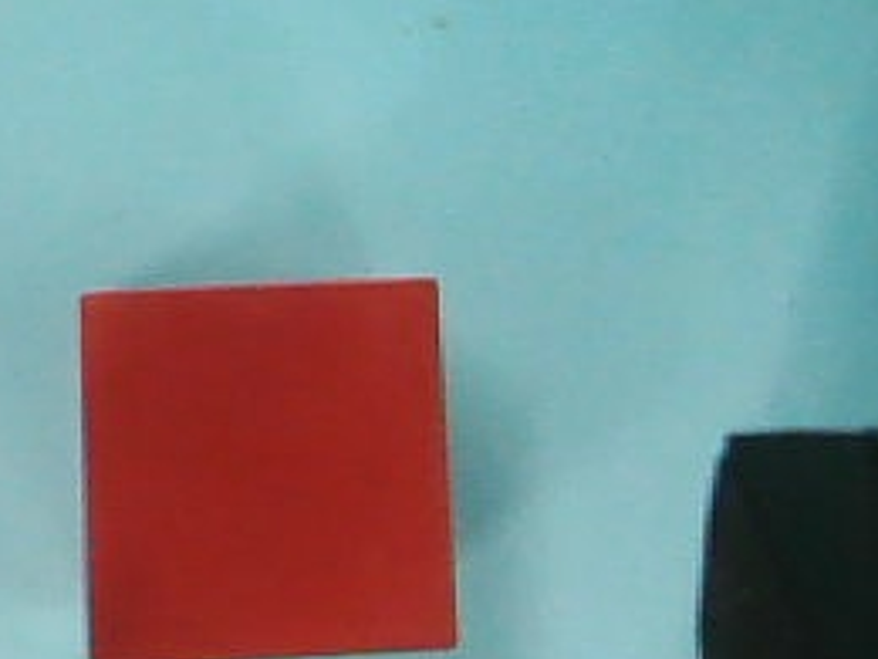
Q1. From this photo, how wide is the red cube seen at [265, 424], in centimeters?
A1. 3.6 cm

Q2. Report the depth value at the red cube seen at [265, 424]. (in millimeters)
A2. 163 mm

